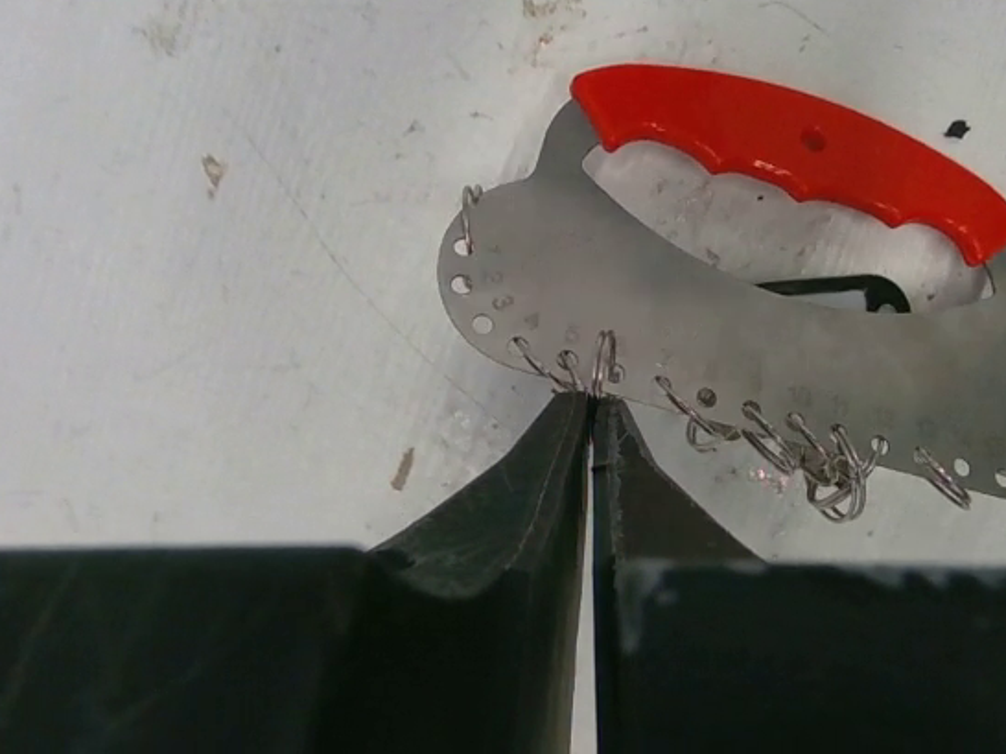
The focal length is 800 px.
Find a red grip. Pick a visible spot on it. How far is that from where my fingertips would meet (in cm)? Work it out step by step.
Where the fingertips would meet: at (592, 412), depth ≈ 14.9 cm
Red grip: at (763, 131), depth ≈ 19.2 cm
Ahead = object depth - fingertip depth = 19.2 - 14.9 = 4.3 cm
Right of the fingertips ≈ 4.0 cm
Down from the fingertips ≈ -6.2 cm
Straight-line distance = sqrt(ahead^2 + right^2 + down^2) = sqrt(4.3^2 + 4.0^2 + (-6.2)^2) = 8.5 cm
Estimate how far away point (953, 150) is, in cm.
20.5
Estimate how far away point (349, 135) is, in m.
0.205
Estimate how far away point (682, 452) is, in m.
0.214
